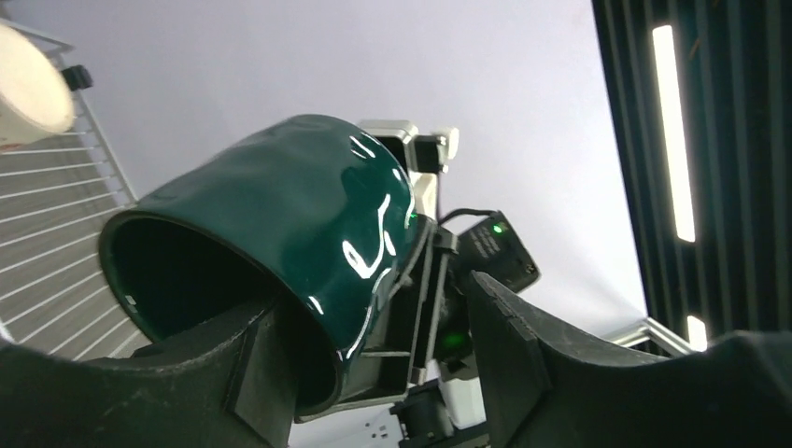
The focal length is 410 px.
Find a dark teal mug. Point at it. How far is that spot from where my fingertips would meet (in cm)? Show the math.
Where the fingertips would meet: pixel (389, 275), depth ≈ 14.9 cm
Dark teal mug: pixel (289, 214), depth ≈ 11.1 cm
Forward = object depth - fingertip depth = 11.1 - 14.9 = -3.8 cm
Right of the fingertips ≈ -2.7 cm
Down from the fingertips ≈ -2.1 cm
Straight-line distance = √(forward² + right² + down²) = √((-3.8)² + (-2.7)² + (-2.1)²) = 5.1 cm
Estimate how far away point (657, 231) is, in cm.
245.8
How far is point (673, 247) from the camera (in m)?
2.365
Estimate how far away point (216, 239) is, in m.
0.098
